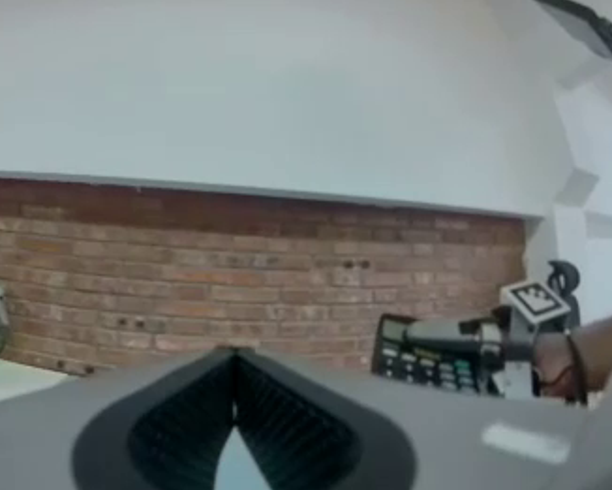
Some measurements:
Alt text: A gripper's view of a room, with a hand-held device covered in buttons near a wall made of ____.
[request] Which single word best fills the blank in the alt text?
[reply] Brick
[request] Between the calculator at (434,359) and point (29,2), what's closest to the camera?
[reply] calculator at (434,359)
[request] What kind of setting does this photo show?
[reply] It shows an indoor space with a white surface in front of a wall that is partly exposed and partly painted white.
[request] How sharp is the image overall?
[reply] The image is rather soft and blurry, with little fine detail.
